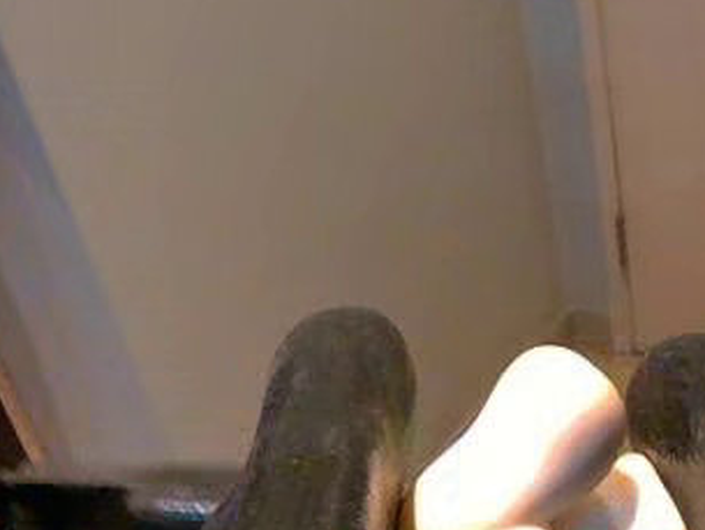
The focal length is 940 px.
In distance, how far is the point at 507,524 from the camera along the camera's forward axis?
0.271 feet

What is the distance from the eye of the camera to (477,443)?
8.8cm

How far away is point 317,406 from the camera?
0.264ft

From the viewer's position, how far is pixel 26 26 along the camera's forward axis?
2.741 ft

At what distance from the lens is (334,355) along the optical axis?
90 millimetres

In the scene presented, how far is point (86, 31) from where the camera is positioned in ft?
2.86

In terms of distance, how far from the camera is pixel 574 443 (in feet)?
0.28

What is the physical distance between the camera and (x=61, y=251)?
89.3 cm

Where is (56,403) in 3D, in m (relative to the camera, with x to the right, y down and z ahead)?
(-0.322, 0.155, 1.041)

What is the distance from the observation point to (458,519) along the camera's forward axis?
0.269 ft

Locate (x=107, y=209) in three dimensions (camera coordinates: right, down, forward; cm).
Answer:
(-22.7, -4.9, 89.8)

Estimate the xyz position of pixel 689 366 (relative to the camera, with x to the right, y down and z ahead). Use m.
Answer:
(0.033, 0.010, 0.088)
